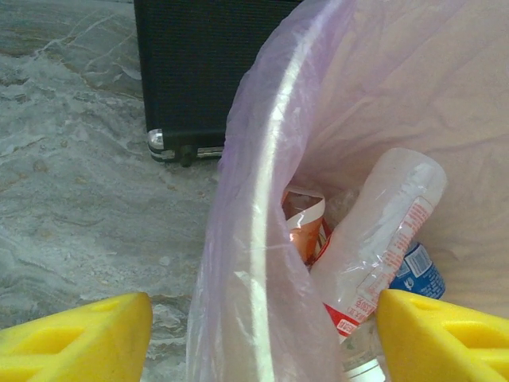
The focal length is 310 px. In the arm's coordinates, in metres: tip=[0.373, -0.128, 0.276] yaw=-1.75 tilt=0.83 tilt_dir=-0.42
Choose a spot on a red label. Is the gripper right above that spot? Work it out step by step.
Red label: pixel (345, 324)
Where the gripper would land: (200, 307)
Offset right in the image ≈ 0.091 m
Offset up in the image ≈ -0.011 m
Image right, in the arm's axes = (cos(yaw), sin(yaw)) = (cos(-1.75), sin(-1.75)) = (-0.178, -0.984)
Image up, in the arm's axes = (-sin(yaw), cos(yaw)) = (0.984, -0.178)
Move = offset right × image right + offset up × image up = 0.091 × (-0.178, -0.984) + (-0.011) × (0.984, -0.178) = (-0.027, -0.088) m
Goal = tip + move = (0.373, -0.128) + (-0.027, -0.088) = (0.346, -0.216) m
Length of the move = √((-0.027)² + (-0.088)²) = 0.092 m
Lined up (within 0.02 m)? 0.092 ≥ 0.02, so no
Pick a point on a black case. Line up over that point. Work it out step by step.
Black case: pixel (199, 45)
Where the gripper would land: (200, 307)
Offset right in the image ≈ -0.026 m
Offset up in the image ≈ 0.277 m
Image right, in the arm's axes = (cos(yaw), sin(yaw)) = (cos(-1.75), sin(-1.75)) = (-0.178, -0.984)
Image up, in the arm's axes = (-sin(yaw), cos(yaw)) = (0.984, -0.178)
Move = offset right × image right + offset up × image up = -0.026 × (-0.178, -0.984) + 0.277 × (0.984, -0.178) = (0.277, -0.024) m
Goal = tip + move = (0.373, -0.128) + (0.277, -0.024) = (0.650, -0.152) m
Length of the move = √(0.277² + (-0.024)²) = 0.278 m
Lined up already (within 0.02 m)? 0.278 ≥ 0.02, so no
